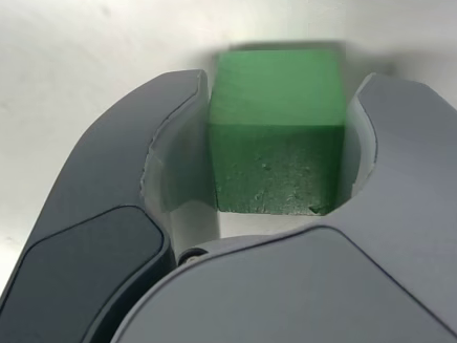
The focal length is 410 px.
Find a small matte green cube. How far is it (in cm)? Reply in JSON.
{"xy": [276, 130], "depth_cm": 10.9}
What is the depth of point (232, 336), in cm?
5.1
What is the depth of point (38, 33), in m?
0.176
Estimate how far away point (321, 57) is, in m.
0.134
